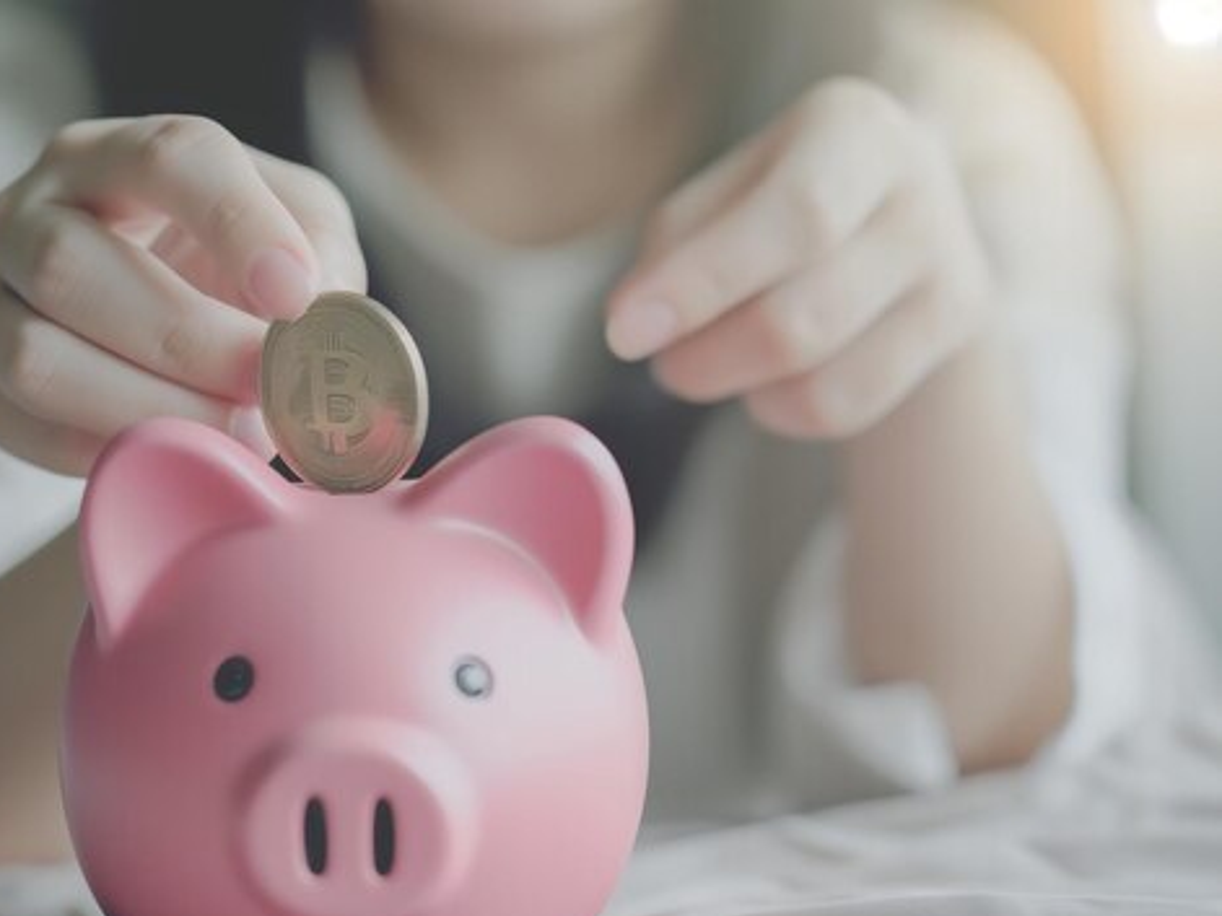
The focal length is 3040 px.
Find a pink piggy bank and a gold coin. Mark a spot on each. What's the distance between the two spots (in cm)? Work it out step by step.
Pink piggy bank: pixel (354, 709), depth ≈ 56.2 cm
Gold coin: pixel (343, 393), depth ≈ 60.1 cm
Difference across the image ≈ 6.1 cm
Depth difference = 60.1 - 56.2 = 3.9 cm
Total distance = √(difference across the image² + depth difference²) = √(6.1² + 3.9²) = 7.2 cm
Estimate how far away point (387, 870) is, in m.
0.571
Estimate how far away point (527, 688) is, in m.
0.574
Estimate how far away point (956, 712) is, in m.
0.871
